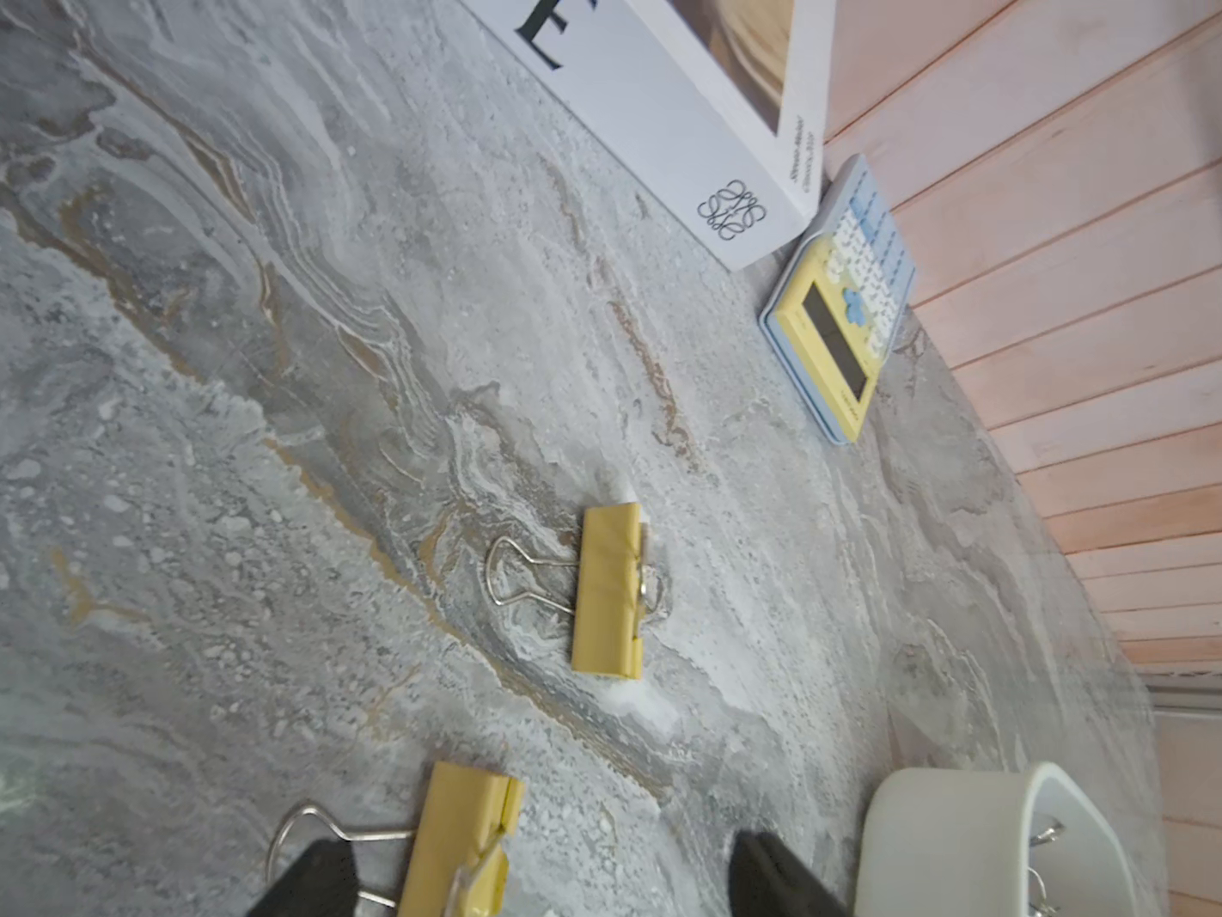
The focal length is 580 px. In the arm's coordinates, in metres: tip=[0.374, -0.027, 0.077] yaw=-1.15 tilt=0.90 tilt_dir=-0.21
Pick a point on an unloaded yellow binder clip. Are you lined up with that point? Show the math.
Unloaded yellow binder clip: pixel (455, 894)
Where the gripper would land if it went straight down: (393, 790)
Error right in the image ≈ 0.008 m
Error up in the image ≈ -0.019 m
Image right, in the arm's axes = (cos(yaw), sin(yaw)) = (cos(-1.15), sin(-1.15)) = (0.408, -0.913)
Image up, in the arm's axes = (-sin(yaw), cos(yaw)) = (0.913, 0.408)
Move = error right × image right + error up × image up = 0.008 × (0.408, -0.913) + (-0.019) × (0.913, 0.408) = (-0.014, -0.015) m
Goal = tip + move = (0.374, -0.027) + (-0.014, -0.015) = (0.360, -0.042) m
Length of the move = √((-0.014)² + (-0.015)²) = 0.021 m
Lined up (within 0.02 m)? 0.021 ≥ 0.02, so no
